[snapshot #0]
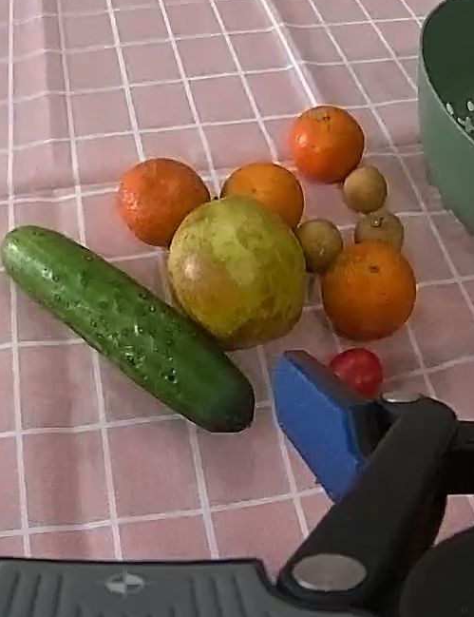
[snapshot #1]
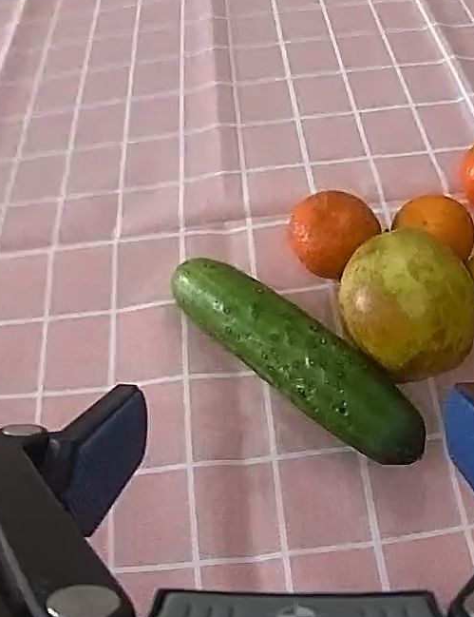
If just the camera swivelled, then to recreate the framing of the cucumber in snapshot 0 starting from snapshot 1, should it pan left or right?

right

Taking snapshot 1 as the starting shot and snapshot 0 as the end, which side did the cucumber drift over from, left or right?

right

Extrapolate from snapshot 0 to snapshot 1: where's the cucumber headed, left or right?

right

